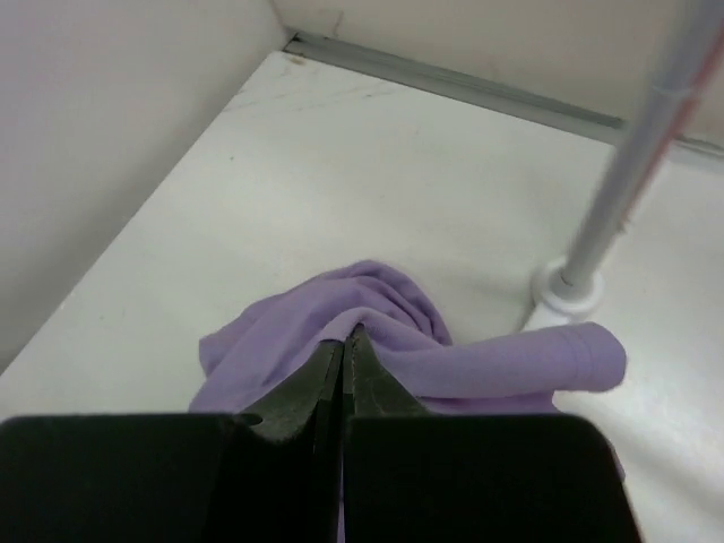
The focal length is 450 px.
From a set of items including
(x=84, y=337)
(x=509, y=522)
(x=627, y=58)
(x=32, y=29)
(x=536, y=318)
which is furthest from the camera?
(x=84, y=337)

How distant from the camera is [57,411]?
506 mm

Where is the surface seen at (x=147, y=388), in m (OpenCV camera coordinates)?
(-0.238, 0.125, 0.488)

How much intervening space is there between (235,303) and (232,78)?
375 mm

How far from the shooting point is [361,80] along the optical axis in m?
0.61

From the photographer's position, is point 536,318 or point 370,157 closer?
point 536,318

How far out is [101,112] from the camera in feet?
1.82

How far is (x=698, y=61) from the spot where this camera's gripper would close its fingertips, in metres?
0.17

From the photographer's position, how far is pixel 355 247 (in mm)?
495

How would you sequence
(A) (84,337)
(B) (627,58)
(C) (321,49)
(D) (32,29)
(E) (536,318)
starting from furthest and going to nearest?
(C) (321,49), (A) (84,337), (D) (32,29), (B) (627,58), (E) (536,318)

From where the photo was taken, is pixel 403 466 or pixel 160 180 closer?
pixel 403 466

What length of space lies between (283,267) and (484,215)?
22.8cm

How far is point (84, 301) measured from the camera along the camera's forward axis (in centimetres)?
56.6

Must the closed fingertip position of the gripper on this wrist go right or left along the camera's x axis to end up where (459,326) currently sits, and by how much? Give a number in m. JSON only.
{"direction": "right", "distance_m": 0.096}

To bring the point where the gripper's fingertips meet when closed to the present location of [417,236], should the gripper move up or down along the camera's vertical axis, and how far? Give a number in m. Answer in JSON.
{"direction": "up", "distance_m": 0.060}

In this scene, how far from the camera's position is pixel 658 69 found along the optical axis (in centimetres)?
18.6

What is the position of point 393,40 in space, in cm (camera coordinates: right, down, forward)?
(3.8, -30.9, 58.5)

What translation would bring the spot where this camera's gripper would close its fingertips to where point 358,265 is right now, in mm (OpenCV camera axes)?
(-1, -29, 312)

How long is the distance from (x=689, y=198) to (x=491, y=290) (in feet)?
0.68

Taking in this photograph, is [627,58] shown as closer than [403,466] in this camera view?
No

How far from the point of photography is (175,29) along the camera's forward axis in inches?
22.67

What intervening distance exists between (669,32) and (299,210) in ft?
1.31

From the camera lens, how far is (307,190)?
0.55m

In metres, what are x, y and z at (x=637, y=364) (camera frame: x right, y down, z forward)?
(0.231, 0.076, 0.374)

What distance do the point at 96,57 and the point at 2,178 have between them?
177 mm

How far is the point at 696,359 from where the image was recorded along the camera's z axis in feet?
1.20

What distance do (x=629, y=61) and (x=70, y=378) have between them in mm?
692
